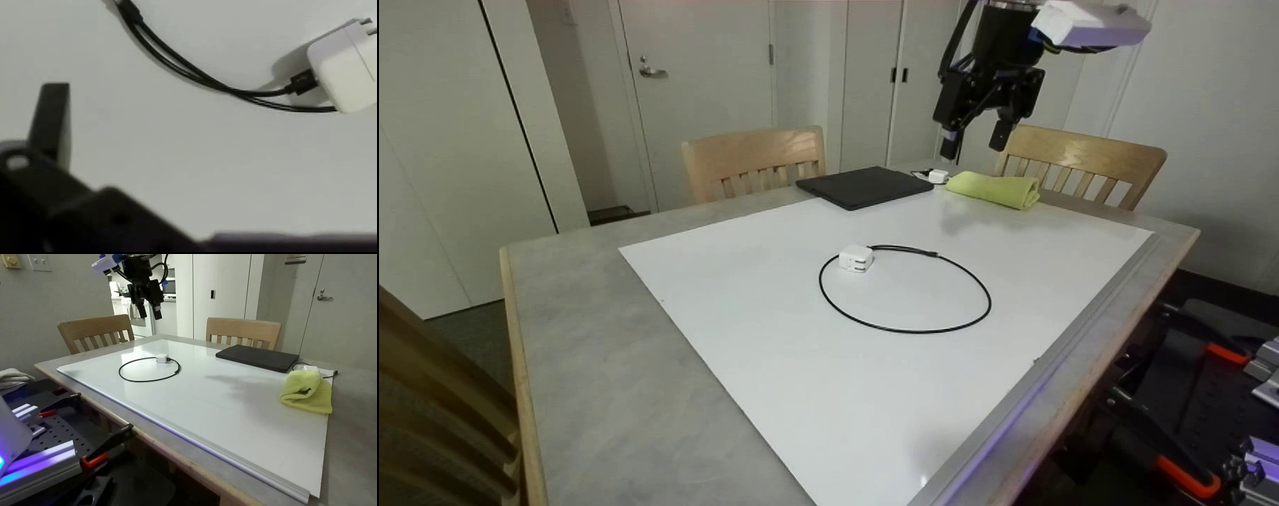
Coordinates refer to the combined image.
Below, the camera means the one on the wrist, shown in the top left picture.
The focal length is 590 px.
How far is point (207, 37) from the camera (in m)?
0.384
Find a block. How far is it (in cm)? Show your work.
Pixel: (356, 67)
Edges: (337, 30), (375, 103)
Size in pixels = sqrt((375 - 337)^2 + (103 - 30)^2) = 82 px
Actual size ≈ 5.1 cm
Depth = focal length * actual size / size in pixels = 590 * 5.1 / 82 = 36.7 cm
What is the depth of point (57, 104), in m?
0.143
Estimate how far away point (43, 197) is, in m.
0.103
